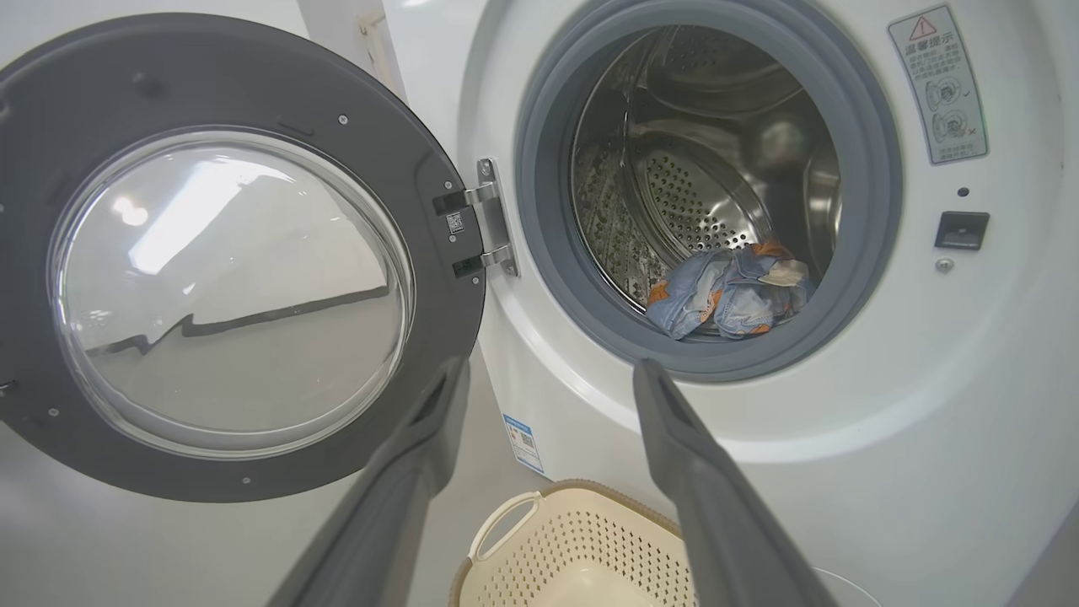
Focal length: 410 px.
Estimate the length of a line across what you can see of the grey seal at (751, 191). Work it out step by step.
True span ≈ 32.7 cm
Edges: (515, 191), (902, 191)
Span in pixels = 902 − 515 = 387 px
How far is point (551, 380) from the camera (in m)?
0.54
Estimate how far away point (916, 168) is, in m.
0.23
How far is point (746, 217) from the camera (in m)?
0.64
